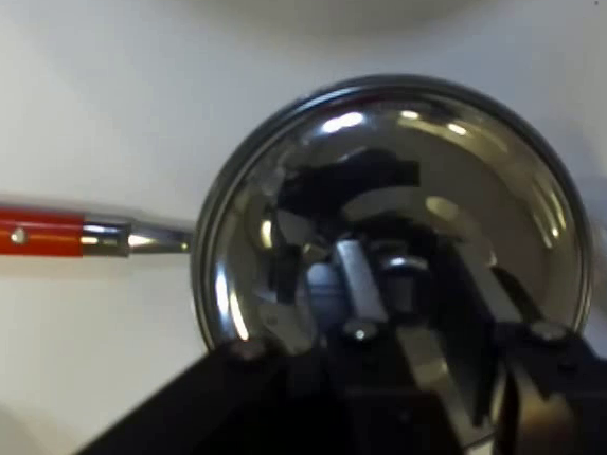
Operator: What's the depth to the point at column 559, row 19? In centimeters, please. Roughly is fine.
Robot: ~25 centimeters
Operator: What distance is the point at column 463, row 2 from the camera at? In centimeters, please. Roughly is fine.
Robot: ~25 centimeters
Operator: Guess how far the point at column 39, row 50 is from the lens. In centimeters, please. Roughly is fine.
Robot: ~24 centimeters
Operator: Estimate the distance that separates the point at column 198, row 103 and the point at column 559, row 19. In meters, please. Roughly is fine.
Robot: ~0.12 meters
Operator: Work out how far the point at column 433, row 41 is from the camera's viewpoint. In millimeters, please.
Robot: ~252 millimeters
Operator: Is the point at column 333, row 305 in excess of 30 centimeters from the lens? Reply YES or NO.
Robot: NO
